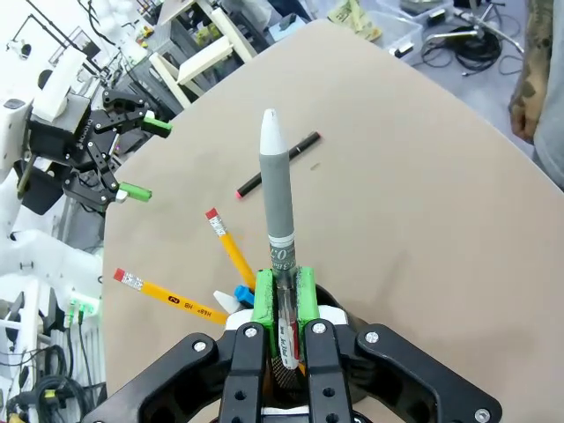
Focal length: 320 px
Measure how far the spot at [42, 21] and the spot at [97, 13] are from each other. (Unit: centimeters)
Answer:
44.3 cm or so.
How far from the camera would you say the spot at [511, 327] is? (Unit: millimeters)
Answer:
Around 192 mm.
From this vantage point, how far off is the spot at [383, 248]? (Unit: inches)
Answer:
Roughly 11.1 in from the viewpoint.
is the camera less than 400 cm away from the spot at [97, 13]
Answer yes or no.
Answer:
yes
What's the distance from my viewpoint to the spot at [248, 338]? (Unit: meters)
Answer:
Depth: 0.096 m.
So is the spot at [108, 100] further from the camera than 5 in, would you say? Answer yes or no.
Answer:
yes
